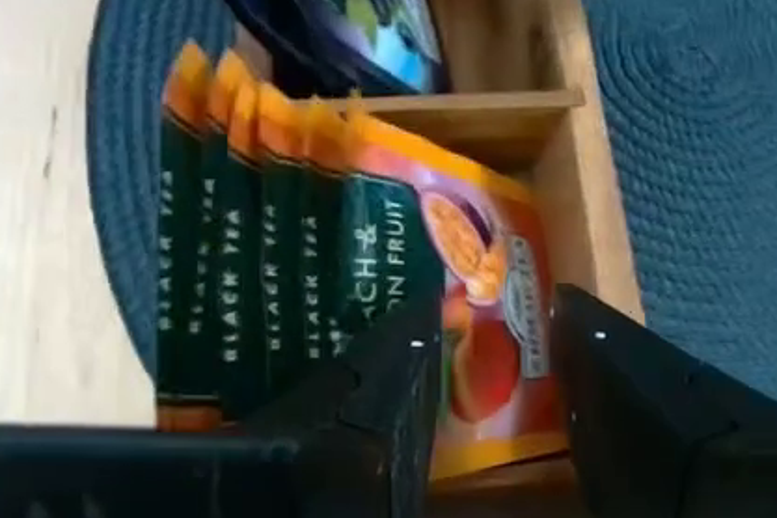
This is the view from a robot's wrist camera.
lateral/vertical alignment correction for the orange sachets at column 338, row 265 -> Left by 0.025 metres, up by 0.011 metres.
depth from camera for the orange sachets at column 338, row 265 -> 0.103 metres.
